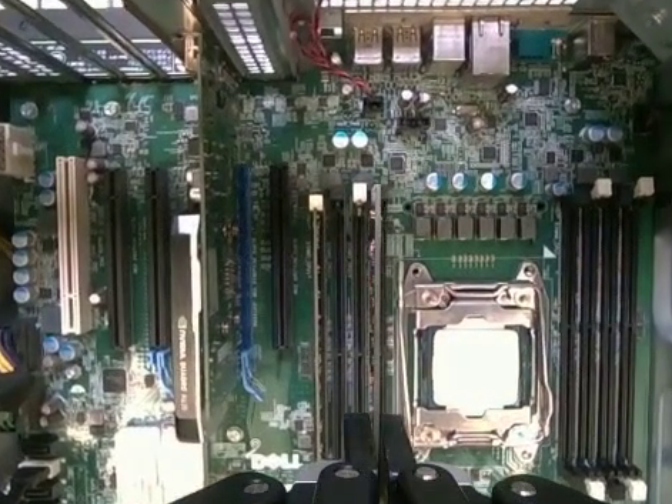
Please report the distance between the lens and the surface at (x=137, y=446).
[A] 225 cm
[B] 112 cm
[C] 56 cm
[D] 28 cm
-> D
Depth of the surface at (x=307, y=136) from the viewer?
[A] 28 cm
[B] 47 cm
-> A
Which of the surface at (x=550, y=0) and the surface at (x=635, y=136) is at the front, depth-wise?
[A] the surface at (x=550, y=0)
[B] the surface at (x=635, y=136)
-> A
